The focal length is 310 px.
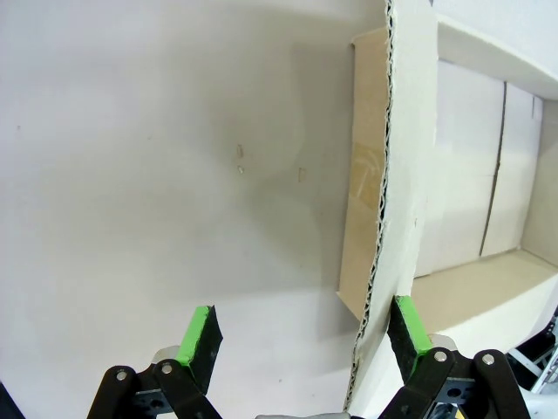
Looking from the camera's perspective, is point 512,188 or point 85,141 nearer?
point 85,141

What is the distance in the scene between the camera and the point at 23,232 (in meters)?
0.203

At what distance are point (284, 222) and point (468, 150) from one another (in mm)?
224

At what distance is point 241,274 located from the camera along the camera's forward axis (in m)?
0.281

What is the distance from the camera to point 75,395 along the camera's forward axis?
26.9 cm

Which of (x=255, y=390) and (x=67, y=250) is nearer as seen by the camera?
(x=67, y=250)

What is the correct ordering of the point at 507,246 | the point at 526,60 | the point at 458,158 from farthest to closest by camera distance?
1. the point at 507,246
2. the point at 458,158
3. the point at 526,60

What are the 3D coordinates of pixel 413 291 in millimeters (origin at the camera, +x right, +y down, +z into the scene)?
(139, 71, 318)

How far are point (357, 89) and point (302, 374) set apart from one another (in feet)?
1.053

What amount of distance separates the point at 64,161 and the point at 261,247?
18.2 cm

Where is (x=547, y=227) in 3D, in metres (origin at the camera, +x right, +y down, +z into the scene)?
(0.393, 0.003, 0.357)

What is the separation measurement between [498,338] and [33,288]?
515 millimetres

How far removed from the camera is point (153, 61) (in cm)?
19.6

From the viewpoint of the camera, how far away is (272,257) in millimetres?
284

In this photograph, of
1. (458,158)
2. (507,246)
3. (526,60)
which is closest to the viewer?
(526,60)

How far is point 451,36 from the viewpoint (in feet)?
0.599

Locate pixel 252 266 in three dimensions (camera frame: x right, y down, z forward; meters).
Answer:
(-0.030, 0.037, 0.281)

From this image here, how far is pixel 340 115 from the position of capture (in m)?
0.256

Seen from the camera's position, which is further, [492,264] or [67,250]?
[492,264]

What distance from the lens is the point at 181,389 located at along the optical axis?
0.263 feet

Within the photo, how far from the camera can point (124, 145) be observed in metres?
0.212

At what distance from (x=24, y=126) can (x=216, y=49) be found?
164 mm

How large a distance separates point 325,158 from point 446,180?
147mm
